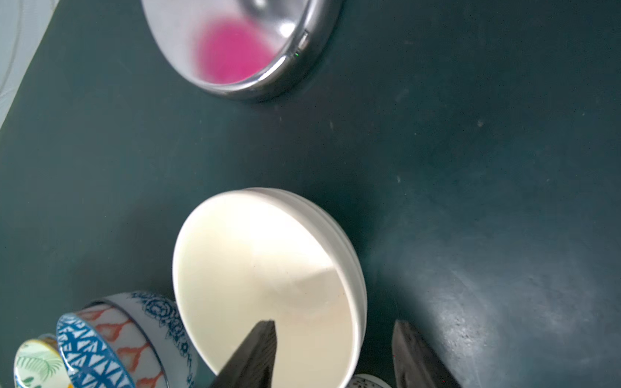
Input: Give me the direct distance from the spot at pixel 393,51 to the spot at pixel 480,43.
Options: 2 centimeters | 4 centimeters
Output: 4 centimeters
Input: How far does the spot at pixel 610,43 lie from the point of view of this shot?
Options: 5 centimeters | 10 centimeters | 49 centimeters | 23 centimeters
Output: 10 centimeters
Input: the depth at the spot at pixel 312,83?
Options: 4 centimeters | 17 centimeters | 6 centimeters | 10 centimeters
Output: 17 centimeters
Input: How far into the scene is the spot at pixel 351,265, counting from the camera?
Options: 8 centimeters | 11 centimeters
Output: 11 centimeters
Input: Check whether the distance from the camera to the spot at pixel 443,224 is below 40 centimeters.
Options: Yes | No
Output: Yes
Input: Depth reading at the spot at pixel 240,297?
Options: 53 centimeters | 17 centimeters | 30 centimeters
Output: 17 centimeters
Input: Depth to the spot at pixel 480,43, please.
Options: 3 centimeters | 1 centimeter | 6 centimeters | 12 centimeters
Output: 12 centimeters
